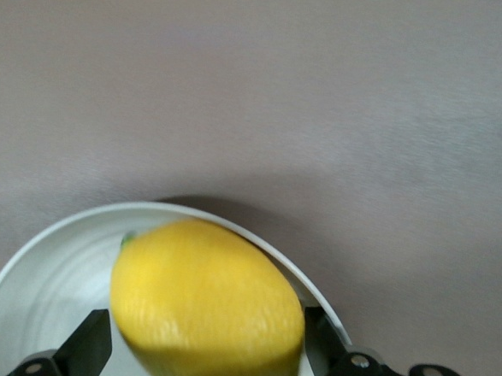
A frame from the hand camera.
Compared with the jaws, the plate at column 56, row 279 is off to the left.
In the gripper's frame, the plate sits relative to its pointing line, up or down, at 1.3 cm up.
The forward offset of the plate from the gripper's fingertips along the gripper's axis is 0.8 cm.
The gap from the gripper tips to the lemon is around 4.7 cm.
